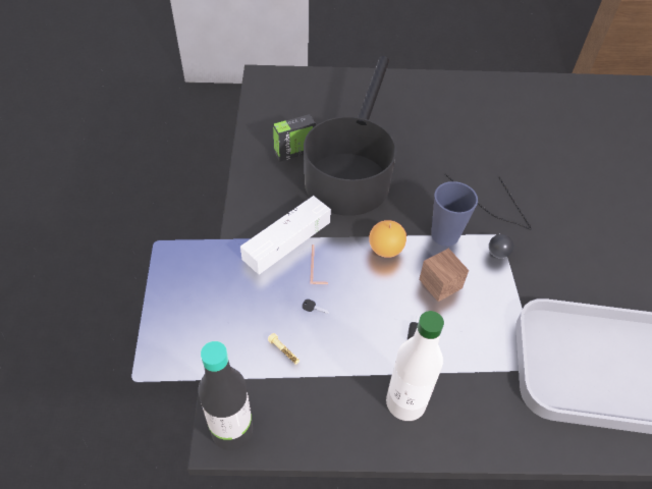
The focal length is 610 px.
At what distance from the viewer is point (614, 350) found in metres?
0.978

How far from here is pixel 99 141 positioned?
8.428 ft

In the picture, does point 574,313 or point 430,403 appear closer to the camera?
point 430,403

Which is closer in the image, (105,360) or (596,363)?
(596,363)

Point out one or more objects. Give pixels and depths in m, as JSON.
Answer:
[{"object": "pot", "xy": [350, 158], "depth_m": 1.231}, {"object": "box", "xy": [291, 137], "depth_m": 1.187}, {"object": "bolt", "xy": [282, 347], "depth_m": 0.954}, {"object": "block", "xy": [443, 274], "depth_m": 0.999}]

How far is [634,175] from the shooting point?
4.035 feet

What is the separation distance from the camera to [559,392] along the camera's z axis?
93.1cm

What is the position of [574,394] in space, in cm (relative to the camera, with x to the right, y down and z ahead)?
(37.6, 22.8, 93.0)

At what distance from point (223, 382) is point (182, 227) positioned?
163.0cm

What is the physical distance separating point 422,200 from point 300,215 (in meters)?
0.247

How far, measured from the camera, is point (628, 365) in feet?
3.161

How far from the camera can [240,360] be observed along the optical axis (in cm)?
95.3

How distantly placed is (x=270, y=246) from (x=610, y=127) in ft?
2.620

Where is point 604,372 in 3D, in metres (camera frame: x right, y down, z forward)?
(0.433, 0.199, 0.955)

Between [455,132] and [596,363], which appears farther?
[455,132]

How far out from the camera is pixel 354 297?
1.030 metres

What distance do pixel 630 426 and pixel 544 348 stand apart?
0.161 metres

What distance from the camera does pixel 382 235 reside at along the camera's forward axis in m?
1.043
